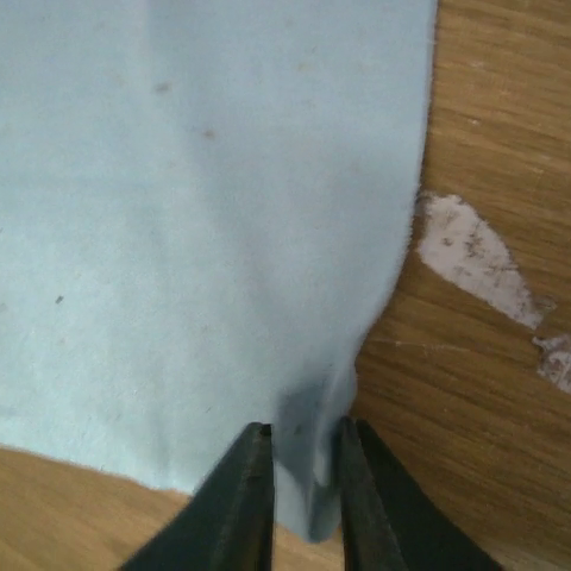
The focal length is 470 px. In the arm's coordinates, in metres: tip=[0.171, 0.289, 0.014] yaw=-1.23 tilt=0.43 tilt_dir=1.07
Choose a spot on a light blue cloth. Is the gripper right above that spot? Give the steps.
Light blue cloth: at (169, 184)
Spot straight below the gripper: (310, 443)
Gap right in the image ≈ -0.031 m
Gap up in the image ≈ 0.054 m
Image right, in the arm's axes = (cos(yaw), sin(yaw)) = (cos(-1.23), sin(-1.23)) = (0.334, -0.942)
Image up, in the arm's axes = (-sin(yaw), cos(yaw)) = (0.942, 0.334)
Move = gap right × image right + gap up × image up = -0.031 × (0.334, -0.942) + 0.054 × (0.942, 0.334) = (0.041, 0.047) m
New position = tip + move = (0.171, 0.289) + (0.041, 0.047) = (0.212, 0.336) m
Length of the move = √(0.041² + 0.047²) = 0.062 m
Lined up (within 0.02 m)? 0.062 ≥ 0.02, so no
